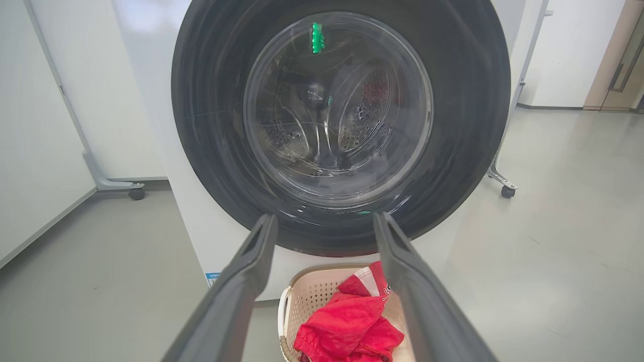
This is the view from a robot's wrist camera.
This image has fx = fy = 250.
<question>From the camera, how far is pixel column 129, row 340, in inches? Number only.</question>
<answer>20.3</answer>
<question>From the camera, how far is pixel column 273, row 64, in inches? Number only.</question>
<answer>14.6</answer>
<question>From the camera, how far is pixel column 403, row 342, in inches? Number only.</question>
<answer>19.1</answer>
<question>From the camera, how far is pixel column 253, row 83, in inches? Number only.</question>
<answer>14.8</answer>
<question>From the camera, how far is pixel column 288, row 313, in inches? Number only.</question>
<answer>17.3</answer>
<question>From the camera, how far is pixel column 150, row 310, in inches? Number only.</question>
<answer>22.9</answer>
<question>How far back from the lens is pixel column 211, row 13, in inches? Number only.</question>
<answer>11.2</answer>
